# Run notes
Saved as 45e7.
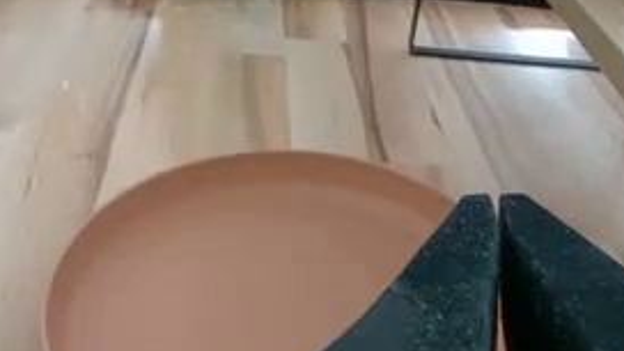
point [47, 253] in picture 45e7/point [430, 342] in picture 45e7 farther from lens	point [47, 253] in picture 45e7
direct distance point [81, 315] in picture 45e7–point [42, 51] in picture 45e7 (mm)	230
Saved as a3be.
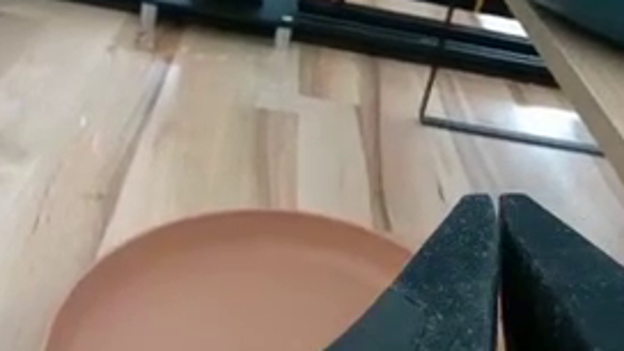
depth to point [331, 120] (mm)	525
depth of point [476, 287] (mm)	74
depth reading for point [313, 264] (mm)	388
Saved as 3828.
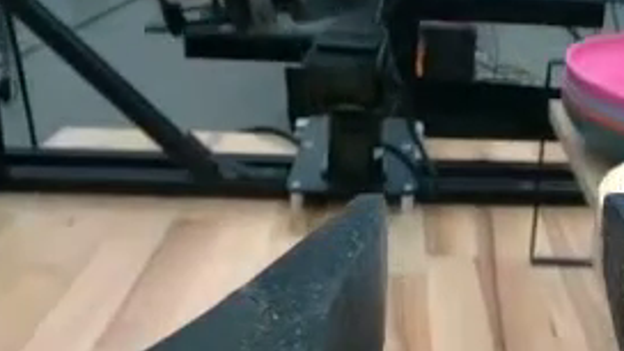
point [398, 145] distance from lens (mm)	757
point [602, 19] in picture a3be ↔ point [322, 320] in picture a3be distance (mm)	188
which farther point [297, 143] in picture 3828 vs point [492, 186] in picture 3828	point [297, 143] in picture 3828
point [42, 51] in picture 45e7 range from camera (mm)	487
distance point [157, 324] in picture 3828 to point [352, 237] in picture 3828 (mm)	504
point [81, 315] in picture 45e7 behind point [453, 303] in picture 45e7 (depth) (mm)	243
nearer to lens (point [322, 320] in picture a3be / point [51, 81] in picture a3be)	point [322, 320] in picture a3be
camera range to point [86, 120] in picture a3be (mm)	469
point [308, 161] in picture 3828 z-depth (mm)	766
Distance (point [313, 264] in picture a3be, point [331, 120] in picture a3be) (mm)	160
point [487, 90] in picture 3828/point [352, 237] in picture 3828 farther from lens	point [487, 90] in picture 3828
